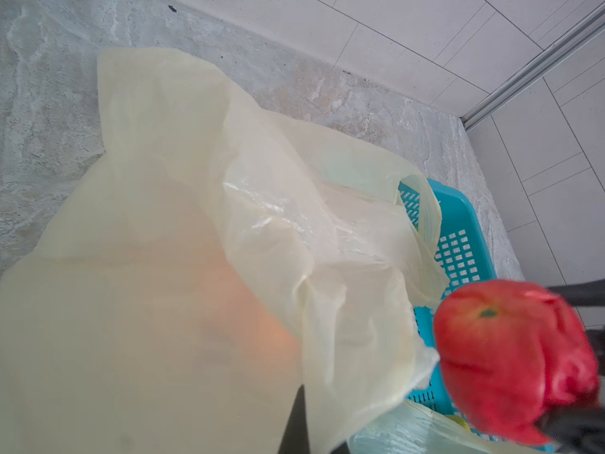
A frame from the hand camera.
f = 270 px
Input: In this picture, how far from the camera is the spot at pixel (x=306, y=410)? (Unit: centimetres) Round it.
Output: 7 cm
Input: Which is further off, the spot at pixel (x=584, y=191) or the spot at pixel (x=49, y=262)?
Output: the spot at pixel (x=584, y=191)
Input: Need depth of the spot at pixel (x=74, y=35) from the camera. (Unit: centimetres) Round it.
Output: 31 cm
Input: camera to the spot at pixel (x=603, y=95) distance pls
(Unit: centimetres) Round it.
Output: 59 cm
